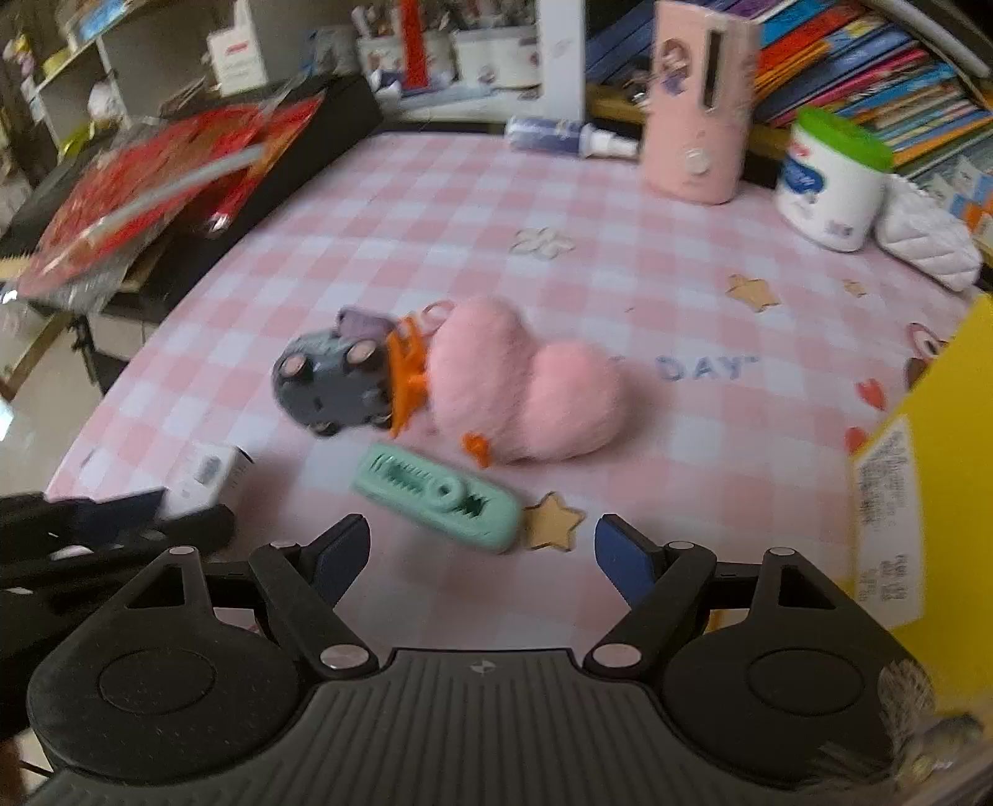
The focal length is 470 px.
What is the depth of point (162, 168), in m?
0.359
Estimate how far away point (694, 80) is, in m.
0.243
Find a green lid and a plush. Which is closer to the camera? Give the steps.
Green lid: pixel (832, 138), depth ≈ 22.5 cm
Plush: pixel (512, 395), depth ≈ 16.8 cm
Comparison: 16.8 < 22.5
Answer: plush
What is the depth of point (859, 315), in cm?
24.5
